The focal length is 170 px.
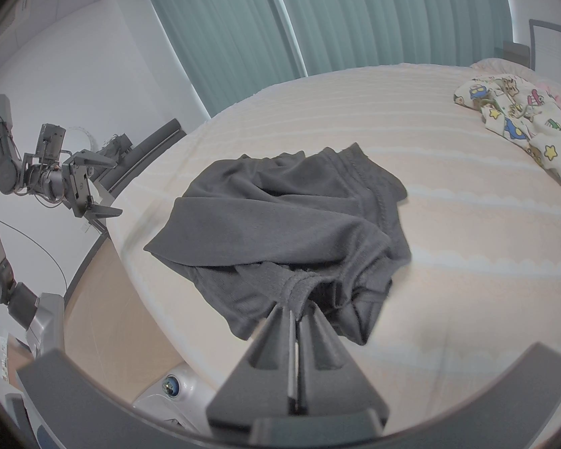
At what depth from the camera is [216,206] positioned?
177mm

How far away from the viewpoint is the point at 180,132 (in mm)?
1911

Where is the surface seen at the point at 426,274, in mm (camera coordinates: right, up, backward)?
(109, -40, -103)

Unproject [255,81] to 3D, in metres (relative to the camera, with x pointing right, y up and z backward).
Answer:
(-0.289, 1.529, -1.525)

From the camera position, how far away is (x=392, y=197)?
0.436 ft

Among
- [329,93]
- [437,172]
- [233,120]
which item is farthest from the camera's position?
[233,120]

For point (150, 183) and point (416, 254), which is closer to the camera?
point (416, 254)

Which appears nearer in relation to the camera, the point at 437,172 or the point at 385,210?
the point at 385,210

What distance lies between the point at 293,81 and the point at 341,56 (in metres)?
0.51

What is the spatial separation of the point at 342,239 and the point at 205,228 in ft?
0.45

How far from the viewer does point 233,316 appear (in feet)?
0.40

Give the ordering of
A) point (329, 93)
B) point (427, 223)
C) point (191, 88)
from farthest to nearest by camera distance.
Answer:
point (191, 88)
point (329, 93)
point (427, 223)

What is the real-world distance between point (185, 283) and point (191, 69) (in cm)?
265.9

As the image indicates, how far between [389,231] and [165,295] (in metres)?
0.24

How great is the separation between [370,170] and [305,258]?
111 millimetres

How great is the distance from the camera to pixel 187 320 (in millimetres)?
151

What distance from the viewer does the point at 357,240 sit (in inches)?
4.27

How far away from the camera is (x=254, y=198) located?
0.597ft

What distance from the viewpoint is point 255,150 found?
0.34m

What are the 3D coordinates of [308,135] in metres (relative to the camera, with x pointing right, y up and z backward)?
(0.052, 0.171, -0.307)

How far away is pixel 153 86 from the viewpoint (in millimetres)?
1445

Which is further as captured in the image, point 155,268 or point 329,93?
point 329,93

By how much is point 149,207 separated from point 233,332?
397mm
